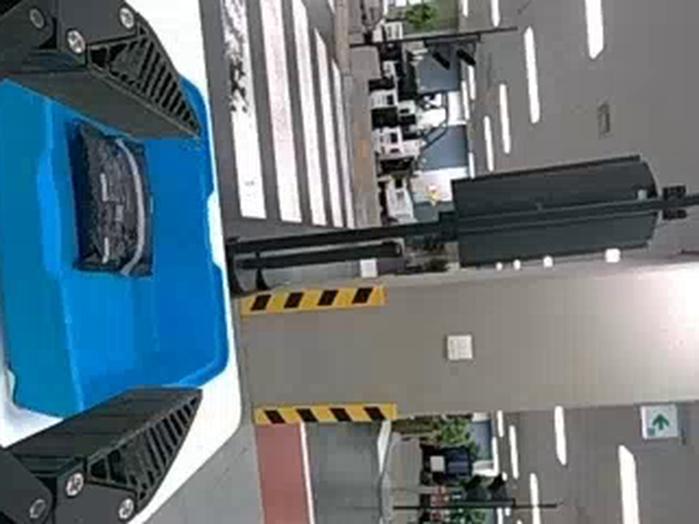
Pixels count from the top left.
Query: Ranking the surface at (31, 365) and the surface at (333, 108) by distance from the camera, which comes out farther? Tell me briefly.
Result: The surface at (333, 108) is more distant.
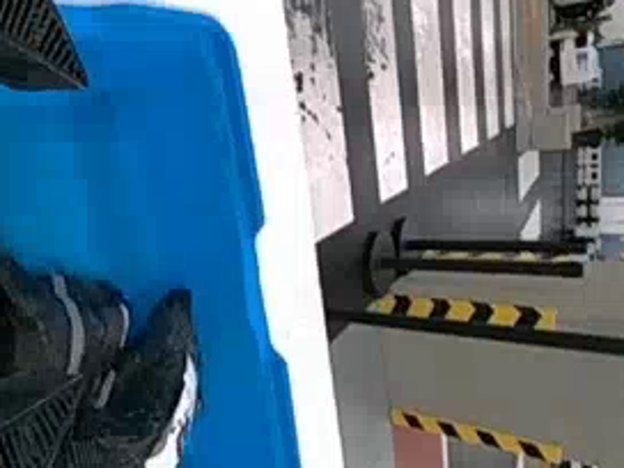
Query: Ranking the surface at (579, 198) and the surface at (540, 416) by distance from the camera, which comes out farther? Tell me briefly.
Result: The surface at (579, 198) is more distant.
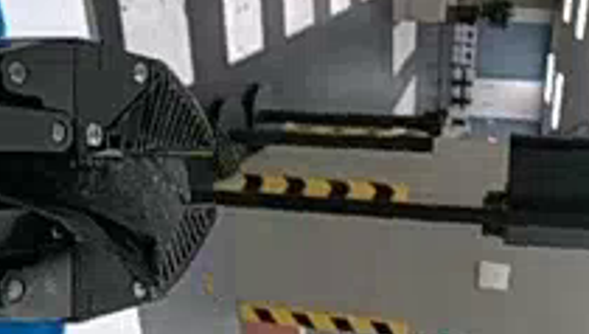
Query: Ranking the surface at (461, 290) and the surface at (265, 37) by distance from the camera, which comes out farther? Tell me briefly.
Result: The surface at (265, 37) is more distant.
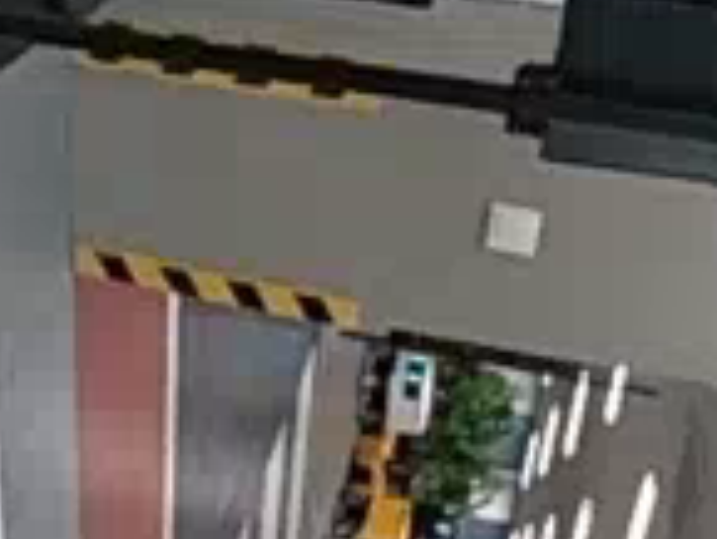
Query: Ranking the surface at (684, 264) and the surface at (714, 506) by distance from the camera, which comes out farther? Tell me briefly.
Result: The surface at (714, 506) is more distant.
